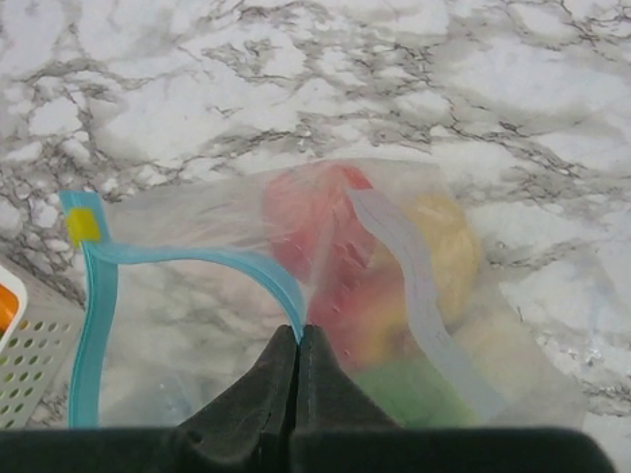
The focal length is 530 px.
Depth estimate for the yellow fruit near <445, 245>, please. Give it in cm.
39.6 centimetres
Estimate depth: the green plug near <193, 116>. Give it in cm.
Green plug not found
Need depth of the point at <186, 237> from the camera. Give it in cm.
45.3 centimetres
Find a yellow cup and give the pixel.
Not in this picture
